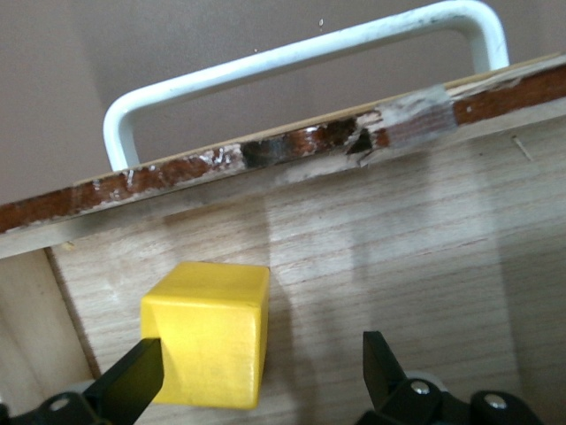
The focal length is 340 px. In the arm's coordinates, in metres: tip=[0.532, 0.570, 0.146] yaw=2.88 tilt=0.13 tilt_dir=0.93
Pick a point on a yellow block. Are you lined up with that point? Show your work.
Yellow block: at (208, 332)
Where the gripper would land: (262, 338)
Error right in the image: about -0.019 m
Error up in the image: about 0.017 m
Image right, in the arm's axes = (cos(yaw), sin(yaw)) = (cos(2.88), sin(2.88)) = (-0.966, 0.259)
Image up, in the arm's axes = (-sin(yaw), cos(yaw)) = (-0.259, -0.966)
Move = error right * image right + error up * image up = -0.019 * (-0.966, 0.259) + 0.017 * (-0.259, -0.966) = (0.014, -0.021) m
Goal = tip + move = (0.532, 0.570) + (0.014, -0.021) = (0.546, 0.549) m
Length of the move = sqrt(0.014^2 + (-0.021)^2) = 0.025 m
Lined up (within 0.02 m)? 0.025 >= 0.02, so no
